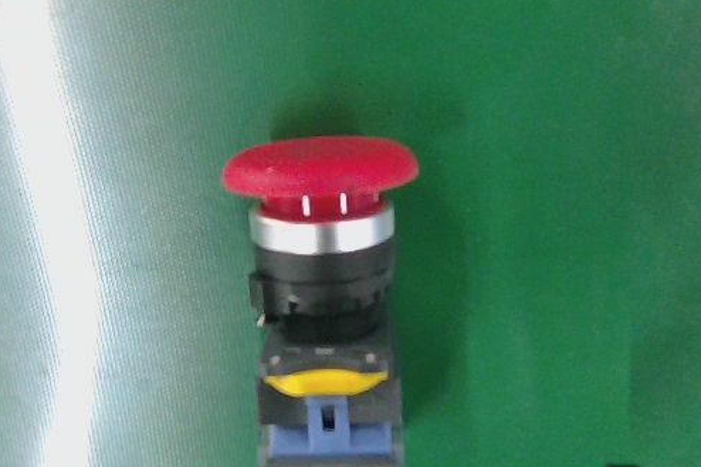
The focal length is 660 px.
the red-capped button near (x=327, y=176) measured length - 3.8 centimetres
